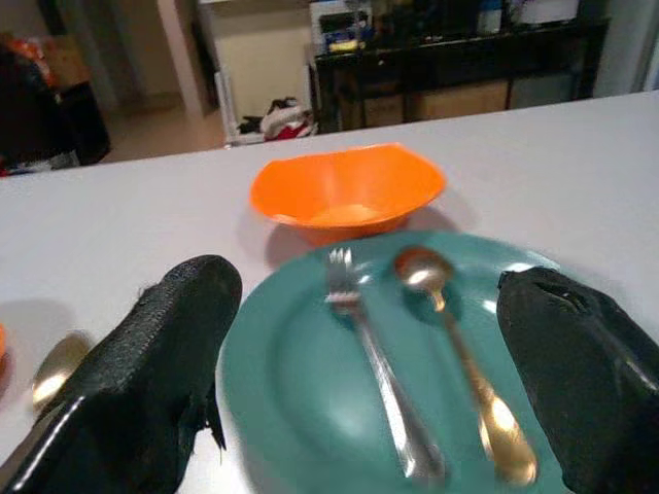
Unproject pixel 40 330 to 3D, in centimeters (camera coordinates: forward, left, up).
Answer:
(30.8, 21.8, -6.2)

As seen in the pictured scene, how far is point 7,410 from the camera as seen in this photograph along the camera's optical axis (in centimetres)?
24.4

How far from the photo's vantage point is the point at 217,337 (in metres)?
0.088

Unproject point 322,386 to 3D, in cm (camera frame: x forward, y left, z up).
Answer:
(23.1, 0.7, -7.7)

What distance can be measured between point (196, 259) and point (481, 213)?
352 millimetres

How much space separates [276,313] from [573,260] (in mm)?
224

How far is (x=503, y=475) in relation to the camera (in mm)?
174

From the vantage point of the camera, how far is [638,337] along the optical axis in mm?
67

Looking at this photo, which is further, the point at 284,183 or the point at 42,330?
the point at 284,183

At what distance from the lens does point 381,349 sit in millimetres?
242

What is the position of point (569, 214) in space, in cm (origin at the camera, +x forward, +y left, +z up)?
(38.1, -21.2, 2.9)

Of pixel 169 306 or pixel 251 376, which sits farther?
pixel 251 376

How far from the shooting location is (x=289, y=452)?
0.188 metres

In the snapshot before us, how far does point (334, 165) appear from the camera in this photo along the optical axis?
0.448 metres

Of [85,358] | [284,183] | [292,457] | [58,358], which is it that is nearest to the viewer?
[85,358]

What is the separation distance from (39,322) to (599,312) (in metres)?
0.368

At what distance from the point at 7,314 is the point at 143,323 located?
354mm

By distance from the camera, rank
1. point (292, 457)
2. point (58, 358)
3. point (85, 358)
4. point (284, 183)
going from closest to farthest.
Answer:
point (85, 358) < point (292, 457) < point (58, 358) < point (284, 183)

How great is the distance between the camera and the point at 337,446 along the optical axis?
19.7 centimetres

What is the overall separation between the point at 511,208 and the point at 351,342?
9.18 inches

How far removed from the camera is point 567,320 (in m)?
0.074

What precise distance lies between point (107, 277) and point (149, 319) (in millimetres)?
343

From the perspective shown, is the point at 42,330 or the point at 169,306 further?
the point at 42,330
